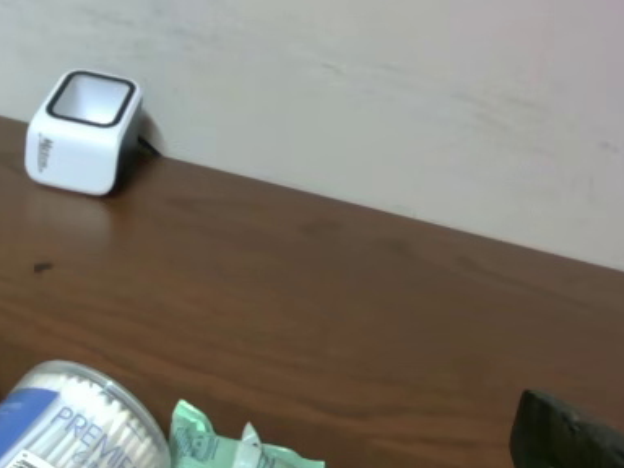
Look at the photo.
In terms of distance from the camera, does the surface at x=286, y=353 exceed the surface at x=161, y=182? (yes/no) No
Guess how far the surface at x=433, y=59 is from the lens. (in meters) 0.562
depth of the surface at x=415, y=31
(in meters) 0.550
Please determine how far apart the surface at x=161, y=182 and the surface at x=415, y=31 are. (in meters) 0.301
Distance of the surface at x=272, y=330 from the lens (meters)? 0.390
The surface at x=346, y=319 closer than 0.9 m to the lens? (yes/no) Yes
